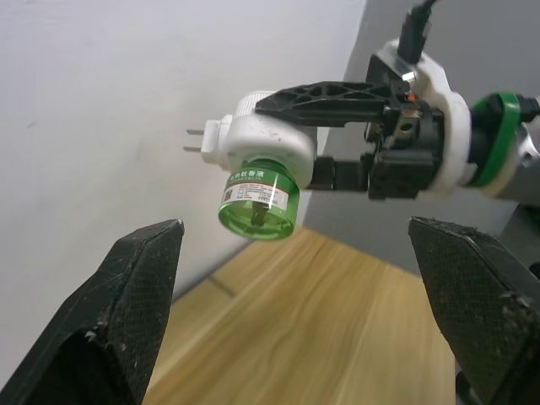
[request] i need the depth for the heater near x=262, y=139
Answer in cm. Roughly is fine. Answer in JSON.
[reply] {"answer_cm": 16}
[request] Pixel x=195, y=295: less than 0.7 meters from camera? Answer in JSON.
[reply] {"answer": true}
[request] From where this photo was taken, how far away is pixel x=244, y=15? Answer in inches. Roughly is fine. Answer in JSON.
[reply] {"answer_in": 13}
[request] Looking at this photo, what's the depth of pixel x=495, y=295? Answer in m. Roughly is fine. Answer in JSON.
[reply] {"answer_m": 0.07}
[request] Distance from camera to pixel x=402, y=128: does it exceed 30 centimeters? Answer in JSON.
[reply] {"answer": false}
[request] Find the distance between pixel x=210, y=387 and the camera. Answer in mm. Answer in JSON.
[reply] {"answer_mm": 291}
